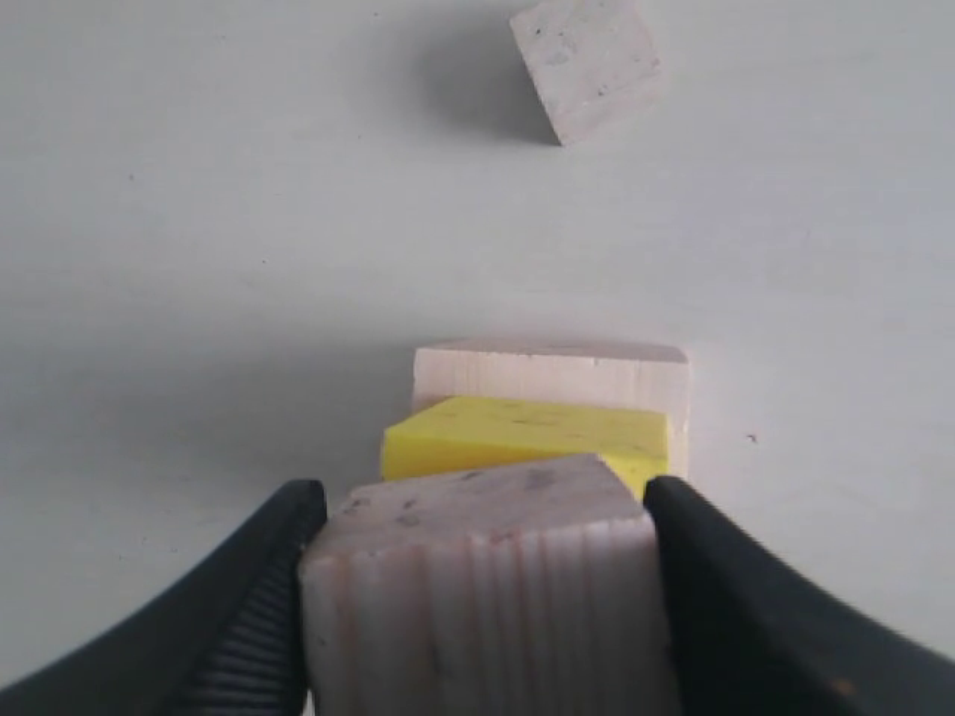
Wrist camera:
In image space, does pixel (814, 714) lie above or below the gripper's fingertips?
below
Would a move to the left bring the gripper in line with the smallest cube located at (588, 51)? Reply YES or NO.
NO
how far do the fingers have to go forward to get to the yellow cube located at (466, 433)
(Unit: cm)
4.3 cm
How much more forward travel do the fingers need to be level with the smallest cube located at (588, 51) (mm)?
159 mm
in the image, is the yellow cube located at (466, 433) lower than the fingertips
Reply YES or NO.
NO
